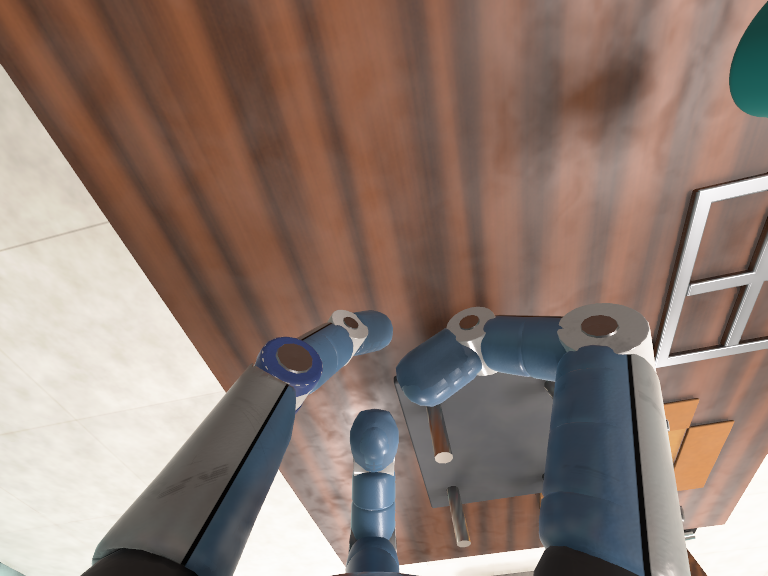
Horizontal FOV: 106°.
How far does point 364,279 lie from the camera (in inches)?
9.78

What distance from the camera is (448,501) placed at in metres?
0.287

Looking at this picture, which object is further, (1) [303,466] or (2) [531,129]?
(1) [303,466]

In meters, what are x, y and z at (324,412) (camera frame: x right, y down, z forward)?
(-0.067, 0.140, 0.324)

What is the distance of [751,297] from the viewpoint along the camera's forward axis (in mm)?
256

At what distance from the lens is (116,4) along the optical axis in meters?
0.166

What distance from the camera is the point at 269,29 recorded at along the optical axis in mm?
172

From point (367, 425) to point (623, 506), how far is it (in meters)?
0.074

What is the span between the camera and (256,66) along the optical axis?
7.08 inches

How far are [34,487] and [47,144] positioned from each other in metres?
2.011

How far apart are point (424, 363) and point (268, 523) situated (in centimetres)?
243.7

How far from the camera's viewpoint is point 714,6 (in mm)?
170

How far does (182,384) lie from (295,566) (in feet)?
6.121

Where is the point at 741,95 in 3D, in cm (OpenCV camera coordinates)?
(16.6, -8.9, 13.3)

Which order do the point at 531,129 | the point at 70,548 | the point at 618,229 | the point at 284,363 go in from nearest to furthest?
1. the point at 284,363
2. the point at 531,129
3. the point at 618,229
4. the point at 70,548

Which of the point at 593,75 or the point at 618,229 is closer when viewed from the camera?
the point at 593,75

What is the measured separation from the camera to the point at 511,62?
18.1 cm

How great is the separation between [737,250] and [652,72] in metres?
0.173

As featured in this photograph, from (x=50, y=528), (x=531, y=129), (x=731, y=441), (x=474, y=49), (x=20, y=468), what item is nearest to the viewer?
(x=474, y=49)

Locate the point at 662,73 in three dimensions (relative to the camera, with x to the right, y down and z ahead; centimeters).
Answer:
(17.9, -13.8, 18.5)

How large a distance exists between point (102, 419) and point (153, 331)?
67.1cm

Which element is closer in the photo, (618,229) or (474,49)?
(474,49)

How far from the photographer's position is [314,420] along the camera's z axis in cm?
32.9
